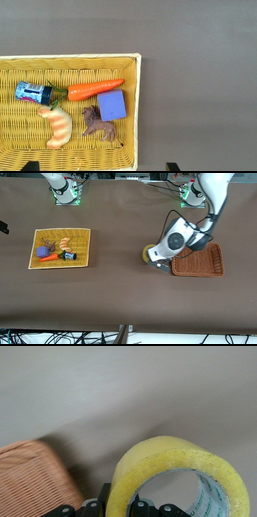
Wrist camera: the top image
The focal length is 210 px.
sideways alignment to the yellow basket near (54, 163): 15 cm to the left
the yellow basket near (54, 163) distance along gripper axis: 36 cm
